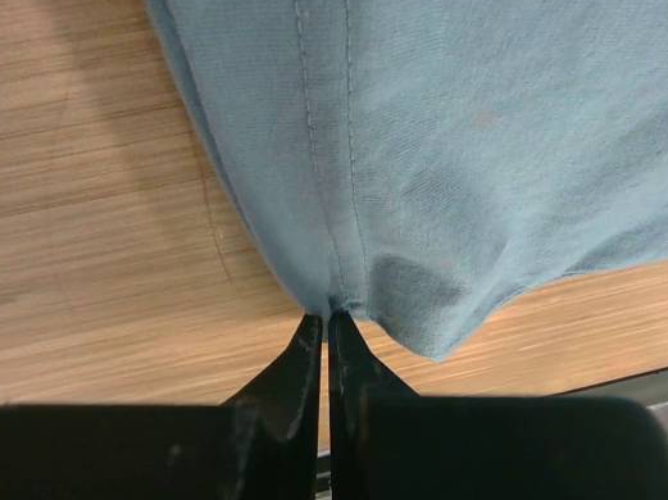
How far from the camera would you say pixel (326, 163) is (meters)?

0.096 m

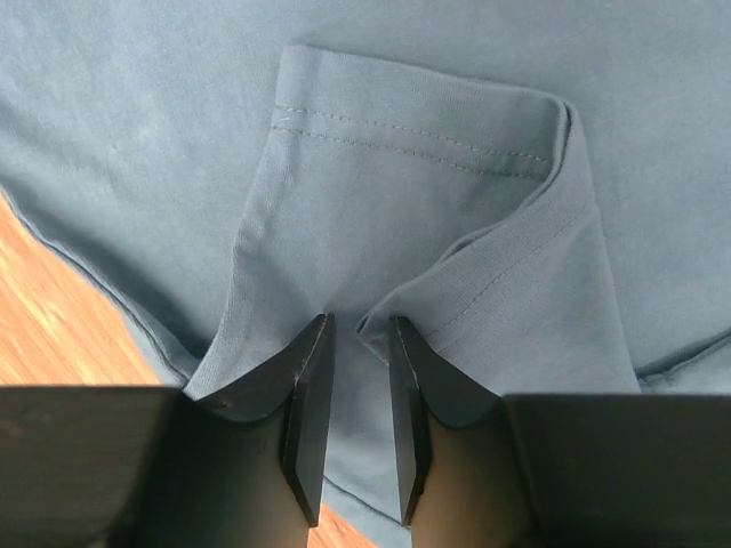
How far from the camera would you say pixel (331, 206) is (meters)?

0.140 m

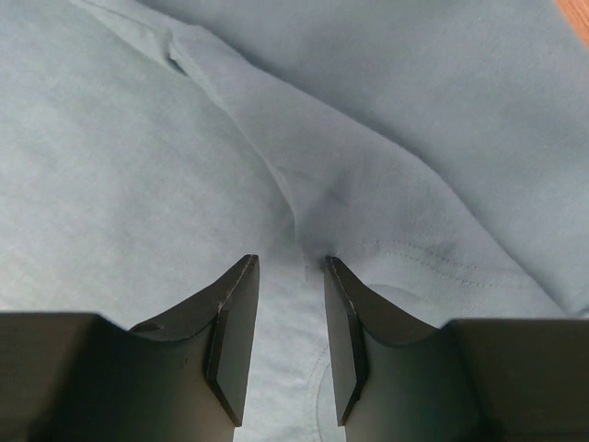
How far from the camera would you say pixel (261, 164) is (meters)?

0.153 m

